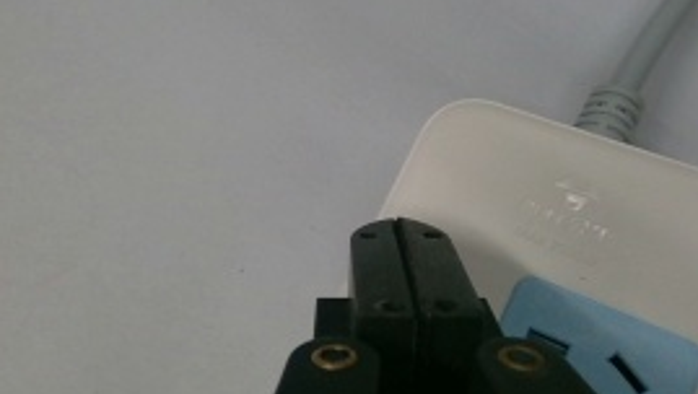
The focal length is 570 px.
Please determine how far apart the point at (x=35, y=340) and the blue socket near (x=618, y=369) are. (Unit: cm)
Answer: 14.8 centimetres
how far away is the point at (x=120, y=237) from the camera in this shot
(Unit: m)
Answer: 0.161 metres
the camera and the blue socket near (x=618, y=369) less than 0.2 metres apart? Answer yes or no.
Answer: Yes
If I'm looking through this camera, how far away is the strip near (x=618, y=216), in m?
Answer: 0.106 metres
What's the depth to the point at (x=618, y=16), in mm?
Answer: 151 millimetres
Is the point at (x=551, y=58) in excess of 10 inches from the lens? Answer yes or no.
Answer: No
